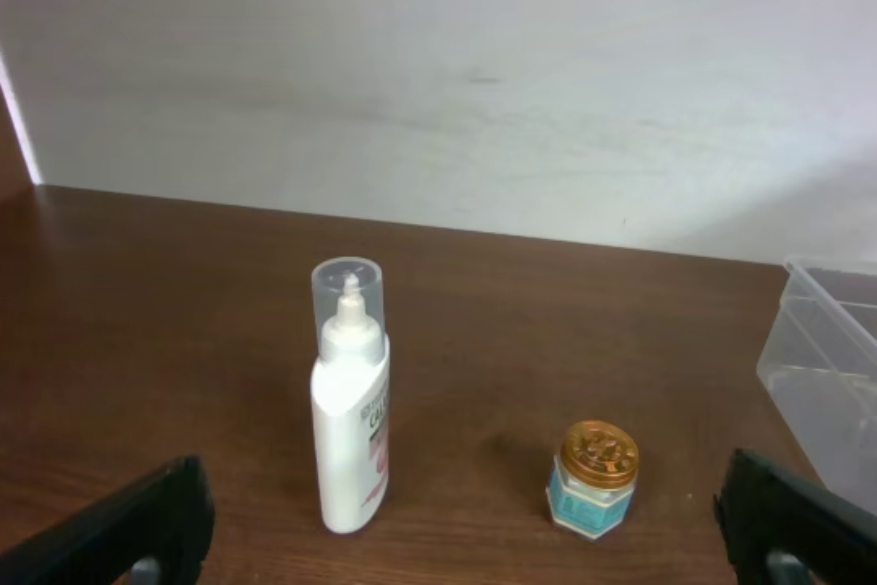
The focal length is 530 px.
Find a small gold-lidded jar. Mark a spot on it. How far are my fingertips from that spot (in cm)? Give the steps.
Where the fingertips would meet: at (466, 480), depth ≈ 9.5 cm
Small gold-lidded jar: at (590, 489), depth ≈ 26.4 cm
Ahead = object depth - fingertip depth = 26.4 - 9.5 = 16.9 cm
Right of the fingertips ≈ 6.0 cm
Down from the fingertips ≈ 6.5 cm
Distance = √(ahead² + right² + down²) = √(16.9² + 6.0² + 6.5²) = 19.1 cm
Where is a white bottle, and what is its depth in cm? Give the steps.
Location: (351, 366)
Edges: (312, 395), (387, 396)
Size in the image = √((387 - 312)² + (396 - 395)²) = 75 px
Physical size ≈ 3.4 cm
Depth = focal length · physical size / size in the image = 530 · 3.4 / 75 = 24.0 cm
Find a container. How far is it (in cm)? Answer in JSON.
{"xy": [876, 363], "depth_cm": 29.4}
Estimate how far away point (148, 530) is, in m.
0.077
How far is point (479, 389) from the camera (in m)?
0.381
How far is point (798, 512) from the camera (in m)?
0.073
